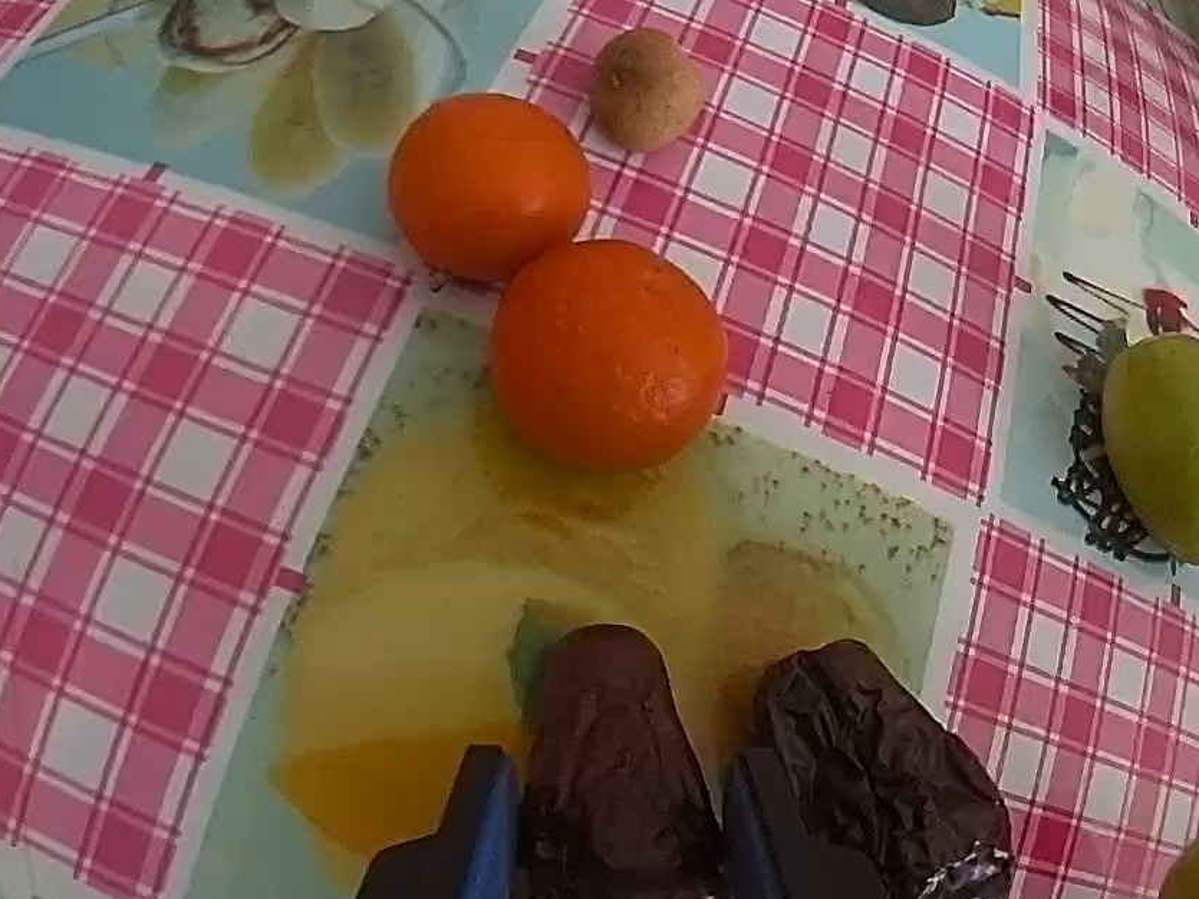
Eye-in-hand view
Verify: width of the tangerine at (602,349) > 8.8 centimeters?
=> No.
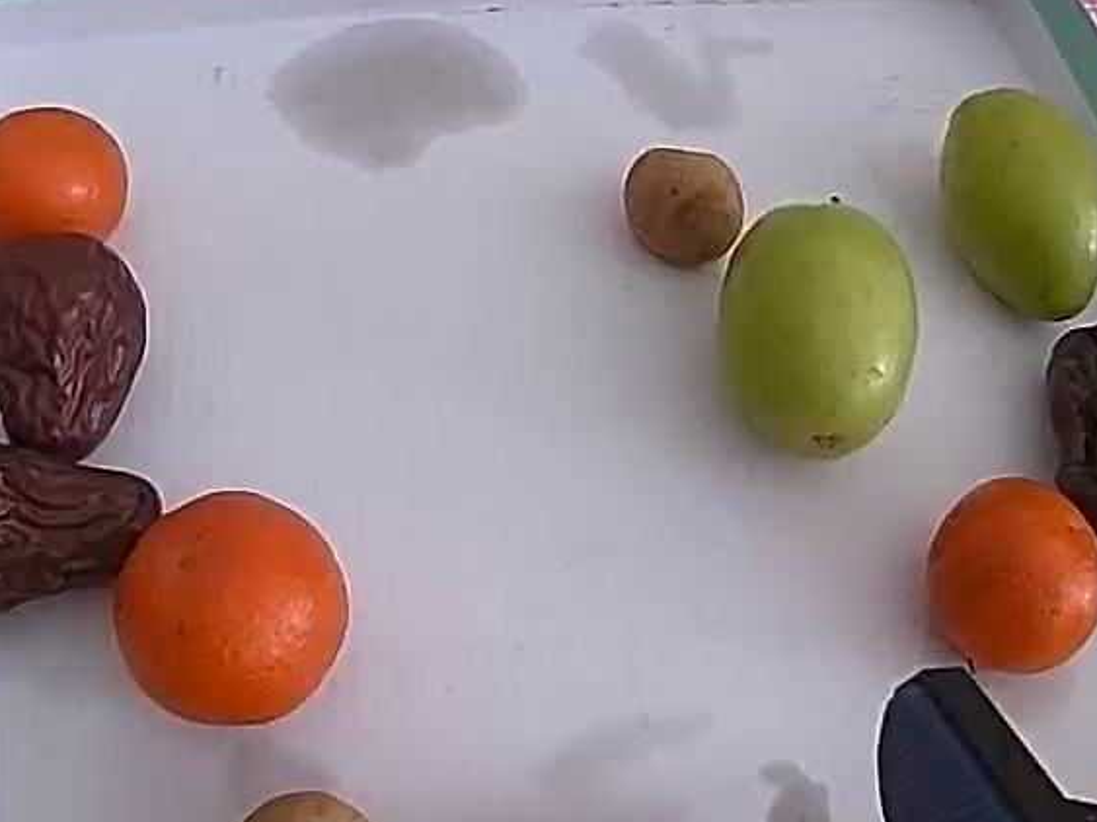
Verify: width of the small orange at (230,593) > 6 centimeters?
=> No.
